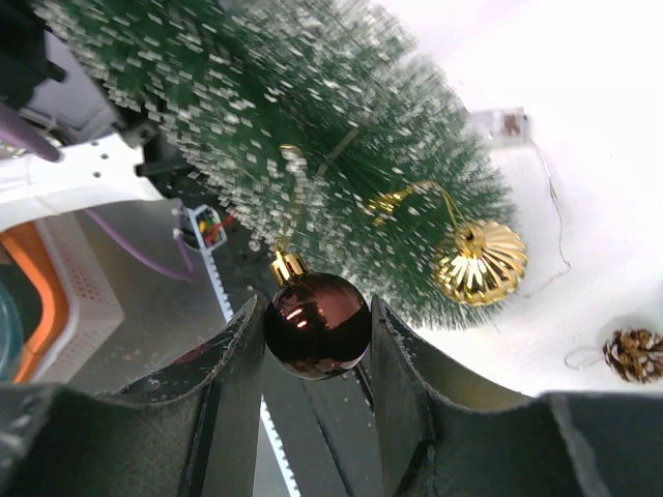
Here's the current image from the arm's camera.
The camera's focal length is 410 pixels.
- Compare the surface at <637, 125> with the surface at <487, 405>: which one is closer to the camera?
- the surface at <487, 405>
- The surface at <212, 286> is how far from the camera, in centimetres? Write numbers in words.
- fifty-three centimetres
- How far back from the lens is the surface at <416, 458>, in centimetres? Write numbers in words.
- seven centimetres
- What's the range from the camera to the surface at <609, 369>, in centimetres? Write numbers in words.
- thirty-four centimetres
